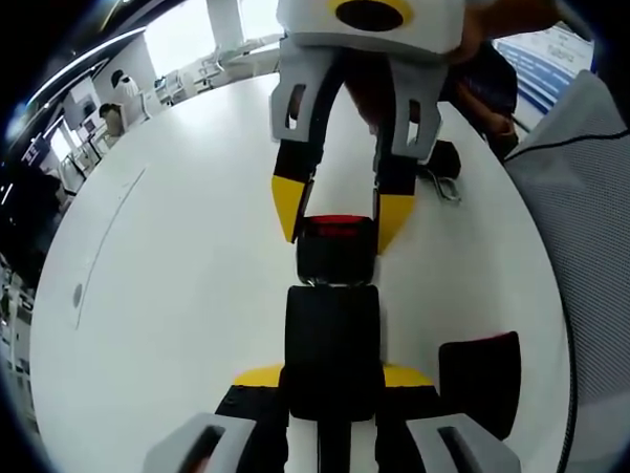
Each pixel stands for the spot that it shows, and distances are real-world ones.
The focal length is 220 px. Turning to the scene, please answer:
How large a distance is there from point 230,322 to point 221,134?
0.941 ft

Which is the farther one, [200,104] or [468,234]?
[200,104]

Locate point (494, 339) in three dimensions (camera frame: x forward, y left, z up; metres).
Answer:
(0.086, -0.101, -0.056)

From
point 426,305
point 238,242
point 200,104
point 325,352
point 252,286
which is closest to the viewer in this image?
point 325,352

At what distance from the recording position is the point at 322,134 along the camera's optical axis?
12.6 centimetres

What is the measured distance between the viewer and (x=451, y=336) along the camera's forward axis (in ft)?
0.379

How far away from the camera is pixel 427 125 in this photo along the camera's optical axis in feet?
0.347

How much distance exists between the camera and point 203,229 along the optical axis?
192 mm

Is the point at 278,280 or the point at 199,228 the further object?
the point at 199,228

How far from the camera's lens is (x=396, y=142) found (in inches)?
4.42

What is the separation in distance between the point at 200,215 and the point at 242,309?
11.3cm

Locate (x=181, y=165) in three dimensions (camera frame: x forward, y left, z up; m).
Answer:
(0.272, 0.194, 0.107)

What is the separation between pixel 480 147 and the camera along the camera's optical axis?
0.765 ft

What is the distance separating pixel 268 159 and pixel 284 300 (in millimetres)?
162

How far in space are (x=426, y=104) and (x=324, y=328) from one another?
5.22 inches

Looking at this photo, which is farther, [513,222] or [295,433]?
[513,222]

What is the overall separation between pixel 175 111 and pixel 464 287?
0.756 meters

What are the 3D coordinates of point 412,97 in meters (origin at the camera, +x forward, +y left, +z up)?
(0.099, -0.052, 0.080)

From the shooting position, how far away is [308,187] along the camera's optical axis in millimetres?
137

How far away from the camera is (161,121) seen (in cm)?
47.0

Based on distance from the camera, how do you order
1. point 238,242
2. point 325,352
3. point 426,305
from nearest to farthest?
point 325,352, point 426,305, point 238,242

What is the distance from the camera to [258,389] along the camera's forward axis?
0.239 feet

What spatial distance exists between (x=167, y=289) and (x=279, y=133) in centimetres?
15.6
